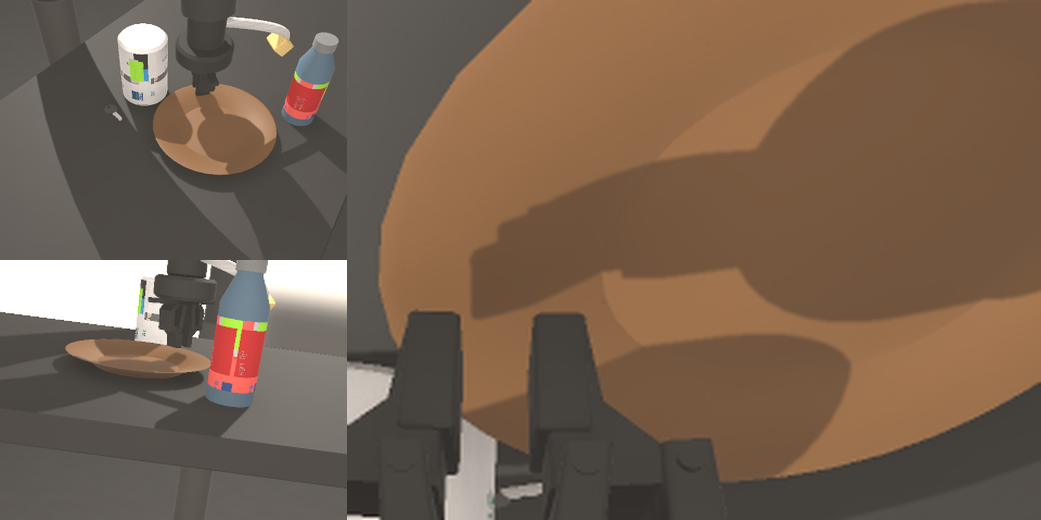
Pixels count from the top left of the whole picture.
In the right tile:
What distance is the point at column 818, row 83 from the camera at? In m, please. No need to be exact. 0.11 m
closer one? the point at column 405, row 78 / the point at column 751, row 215 The point at column 405, row 78
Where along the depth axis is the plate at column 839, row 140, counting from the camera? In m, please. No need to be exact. 0.12 m
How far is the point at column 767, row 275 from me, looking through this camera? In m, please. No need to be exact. 0.15 m
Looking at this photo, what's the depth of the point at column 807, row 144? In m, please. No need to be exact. 0.12 m
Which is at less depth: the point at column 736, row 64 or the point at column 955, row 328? The point at column 736, row 64
